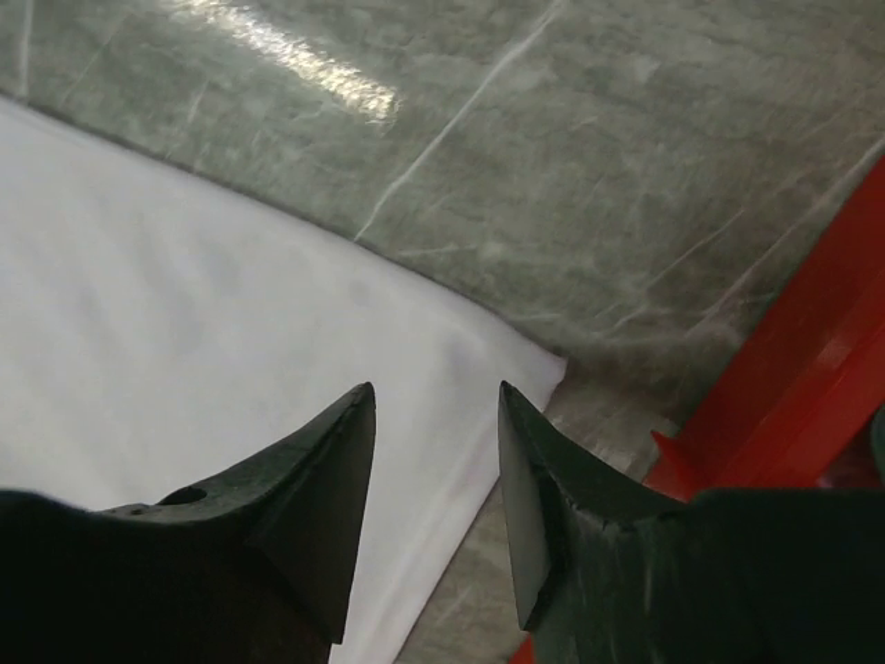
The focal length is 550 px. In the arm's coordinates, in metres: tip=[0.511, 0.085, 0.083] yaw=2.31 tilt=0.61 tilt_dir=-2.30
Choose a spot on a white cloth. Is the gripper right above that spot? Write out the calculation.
White cloth: pixel (183, 321)
Where the gripper would land: (453, 331)
Offset right in the image ~ -0.111 m
Offset up in the image ~ 0.001 m
Image right, in the arm's axes = (cos(yaw), sin(yaw)) = (cos(2.31), sin(2.31)) = (-0.674, 0.739)
Image up, in the arm's axes = (-sin(yaw), cos(yaw)) = (-0.739, -0.674)
Move = offset right * image right + offset up * image up = -0.111 * (-0.674, 0.739) + 0.001 * (-0.739, -0.674) = (0.074, -0.083) m
Goal = tip + move = (0.511, 0.085) + (0.074, -0.083) = (0.585, 0.002) m
Distance to move = sqrt(0.074**2 + (-0.083)**2) = 0.111 m
Lined up (within 0.02 m)? 0.111 >= 0.02, so no
